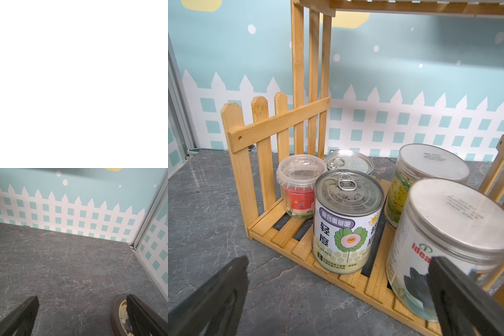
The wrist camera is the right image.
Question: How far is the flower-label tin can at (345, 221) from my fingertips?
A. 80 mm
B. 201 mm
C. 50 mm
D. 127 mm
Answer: A

